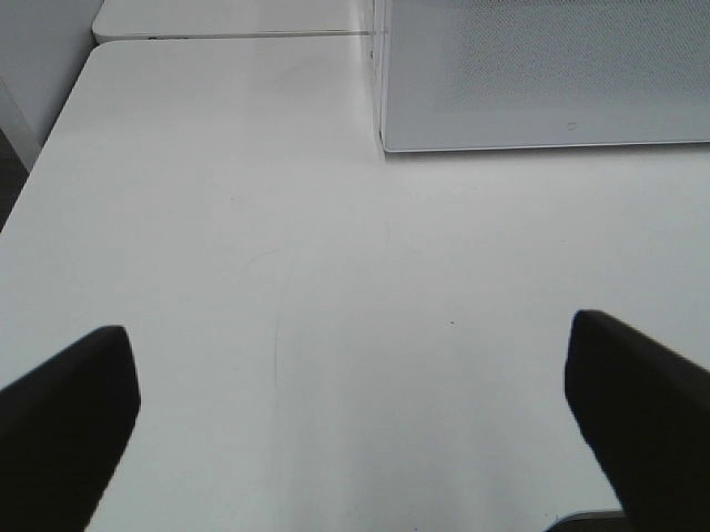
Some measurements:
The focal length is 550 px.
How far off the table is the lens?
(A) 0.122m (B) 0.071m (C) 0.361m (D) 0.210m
(C)
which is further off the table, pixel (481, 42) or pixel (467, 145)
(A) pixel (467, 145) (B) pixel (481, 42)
(B)
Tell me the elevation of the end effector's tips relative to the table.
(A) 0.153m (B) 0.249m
(B)
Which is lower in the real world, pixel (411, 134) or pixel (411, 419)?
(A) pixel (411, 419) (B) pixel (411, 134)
(A)
